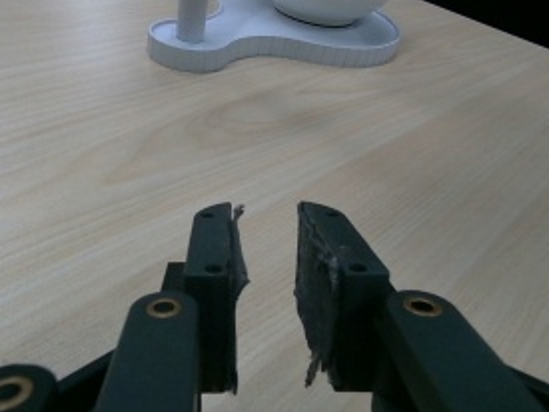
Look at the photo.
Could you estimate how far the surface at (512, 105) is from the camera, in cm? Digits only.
36.5

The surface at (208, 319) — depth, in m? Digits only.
0.075

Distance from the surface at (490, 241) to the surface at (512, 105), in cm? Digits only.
19.1

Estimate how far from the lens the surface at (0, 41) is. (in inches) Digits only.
10.5

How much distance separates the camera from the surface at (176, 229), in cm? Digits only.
18.0

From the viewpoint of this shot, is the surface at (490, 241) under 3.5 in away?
no

